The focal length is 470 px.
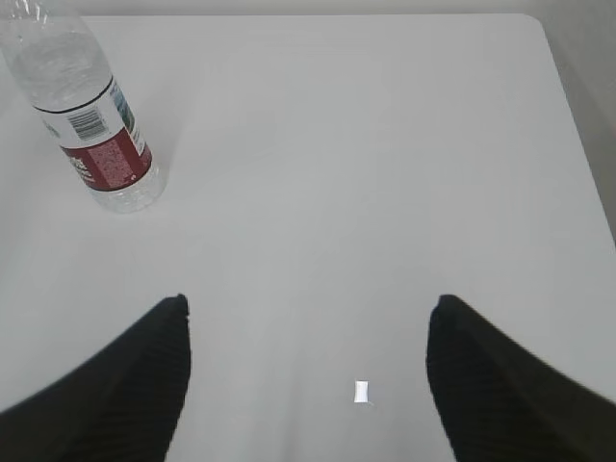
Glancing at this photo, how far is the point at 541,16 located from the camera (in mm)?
583

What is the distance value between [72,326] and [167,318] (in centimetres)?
31.3

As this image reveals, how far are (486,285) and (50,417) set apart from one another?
13.47 inches

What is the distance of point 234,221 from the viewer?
418mm

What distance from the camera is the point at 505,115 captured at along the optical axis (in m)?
0.475

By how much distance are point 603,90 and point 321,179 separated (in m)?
0.452

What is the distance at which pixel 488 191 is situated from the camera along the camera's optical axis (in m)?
0.419

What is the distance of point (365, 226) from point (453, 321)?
1.004 feet

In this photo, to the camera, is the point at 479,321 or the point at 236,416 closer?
the point at 479,321

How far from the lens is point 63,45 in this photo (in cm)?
32.3

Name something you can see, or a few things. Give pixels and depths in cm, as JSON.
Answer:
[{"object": "red-and-white label", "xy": [92, 116], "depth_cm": 34.8}, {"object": "tiny white fleck", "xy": [362, 390], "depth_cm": 32.2}]

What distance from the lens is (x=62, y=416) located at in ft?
0.226

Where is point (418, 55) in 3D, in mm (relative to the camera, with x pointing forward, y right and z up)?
(545, 124, 182)

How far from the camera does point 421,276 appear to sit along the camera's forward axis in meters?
0.372

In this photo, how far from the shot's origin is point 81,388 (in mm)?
76

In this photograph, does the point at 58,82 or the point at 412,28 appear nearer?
the point at 58,82

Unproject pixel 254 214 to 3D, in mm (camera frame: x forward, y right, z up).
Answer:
(422, -50, 0)

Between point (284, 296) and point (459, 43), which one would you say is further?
point (459, 43)
